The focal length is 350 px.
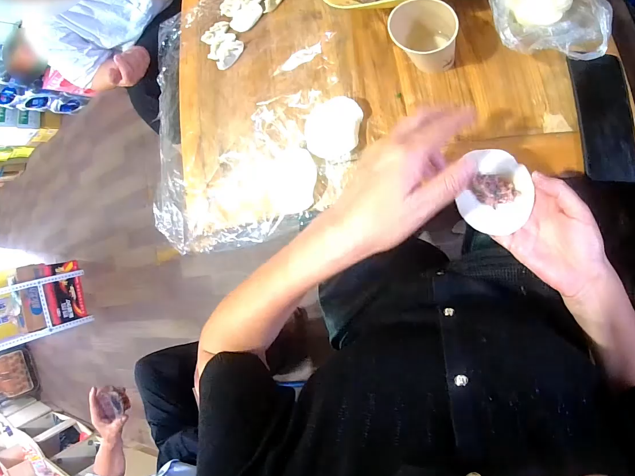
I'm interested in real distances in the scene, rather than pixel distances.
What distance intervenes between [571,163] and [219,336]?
0.436 metres

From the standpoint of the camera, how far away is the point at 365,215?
0.257 m

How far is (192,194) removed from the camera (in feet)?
1.774

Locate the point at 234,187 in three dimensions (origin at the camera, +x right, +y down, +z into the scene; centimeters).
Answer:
(-12.1, -7.5, 50.5)

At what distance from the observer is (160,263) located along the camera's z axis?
1.581 metres

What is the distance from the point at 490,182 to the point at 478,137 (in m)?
0.102

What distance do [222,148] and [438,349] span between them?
410mm

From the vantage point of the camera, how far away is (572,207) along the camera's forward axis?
0.245 m

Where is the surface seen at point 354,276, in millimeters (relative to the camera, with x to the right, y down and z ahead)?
(56, 59, 534)

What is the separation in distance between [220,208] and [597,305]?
49.8 centimetres

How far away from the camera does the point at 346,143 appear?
0.424 m

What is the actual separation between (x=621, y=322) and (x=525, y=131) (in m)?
0.239

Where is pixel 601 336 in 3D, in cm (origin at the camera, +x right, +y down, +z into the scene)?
(28.6, 9.1, 26.0)

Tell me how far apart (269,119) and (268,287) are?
0.868ft

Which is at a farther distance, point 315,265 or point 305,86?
point 305,86

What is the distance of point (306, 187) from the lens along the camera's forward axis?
0.454 metres

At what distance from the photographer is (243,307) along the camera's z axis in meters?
0.331

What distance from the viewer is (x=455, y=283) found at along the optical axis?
0.378 meters

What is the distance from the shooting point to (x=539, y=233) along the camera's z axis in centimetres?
28.7
